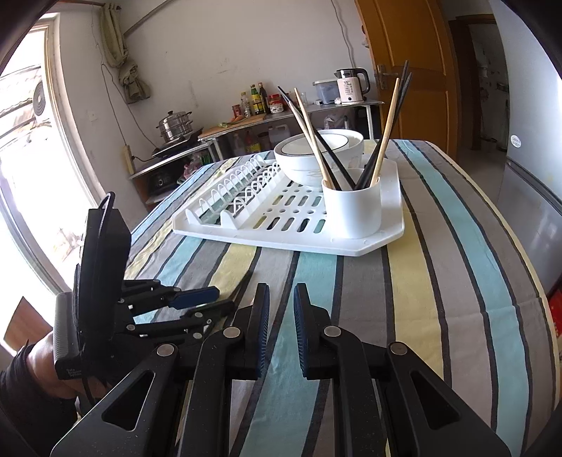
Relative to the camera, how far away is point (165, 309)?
0.232 m

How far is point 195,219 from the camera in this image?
0.344 metres

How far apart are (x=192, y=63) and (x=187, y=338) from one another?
1.930 m

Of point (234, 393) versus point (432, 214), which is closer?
point (234, 393)

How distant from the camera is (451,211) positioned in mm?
242

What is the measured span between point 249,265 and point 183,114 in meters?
1.527

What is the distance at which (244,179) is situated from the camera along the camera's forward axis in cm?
47.2

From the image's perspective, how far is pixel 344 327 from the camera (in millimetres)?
172

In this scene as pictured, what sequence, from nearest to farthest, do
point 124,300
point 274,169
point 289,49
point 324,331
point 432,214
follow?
point 324,331, point 124,300, point 432,214, point 274,169, point 289,49

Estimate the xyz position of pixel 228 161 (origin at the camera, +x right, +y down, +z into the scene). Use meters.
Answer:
(-0.165, -0.238, 0.656)

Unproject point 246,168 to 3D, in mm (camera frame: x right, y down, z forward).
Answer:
(-82, -164, 508)

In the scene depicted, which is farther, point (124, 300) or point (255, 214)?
point (255, 214)

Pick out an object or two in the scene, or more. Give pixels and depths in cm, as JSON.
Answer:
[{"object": "dark chopstick", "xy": [239, 288], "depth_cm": 23.7}, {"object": "white drying rack", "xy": [351, 246], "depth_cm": 22.4}, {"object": "white cup", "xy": [353, 209], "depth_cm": 21.5}, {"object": "striped tablecloth", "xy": [439, 281], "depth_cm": 17.3}]

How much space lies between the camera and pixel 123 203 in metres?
1.255

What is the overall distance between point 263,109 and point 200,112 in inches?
21.30

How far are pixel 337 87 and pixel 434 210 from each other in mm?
1377

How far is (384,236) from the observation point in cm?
22.1

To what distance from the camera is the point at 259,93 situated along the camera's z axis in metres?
1.384
